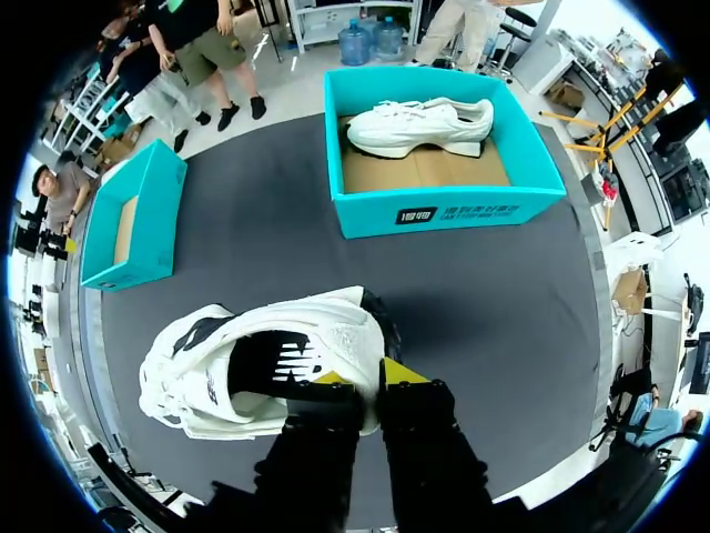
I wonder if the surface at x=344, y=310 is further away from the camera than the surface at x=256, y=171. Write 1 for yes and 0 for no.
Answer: 0
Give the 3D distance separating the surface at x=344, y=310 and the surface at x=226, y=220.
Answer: approx. 41.2 cm
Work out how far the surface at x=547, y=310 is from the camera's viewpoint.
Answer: approx. 37.7 cm
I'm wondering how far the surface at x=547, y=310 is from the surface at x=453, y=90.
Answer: approx. 50.2 cm
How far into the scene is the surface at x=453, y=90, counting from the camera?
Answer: approx. 36.3 cm
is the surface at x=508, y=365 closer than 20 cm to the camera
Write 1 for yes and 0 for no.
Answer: 0
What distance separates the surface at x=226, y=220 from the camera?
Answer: approx. 39.7 cm
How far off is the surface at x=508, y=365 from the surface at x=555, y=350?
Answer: approx. 13.3 cm
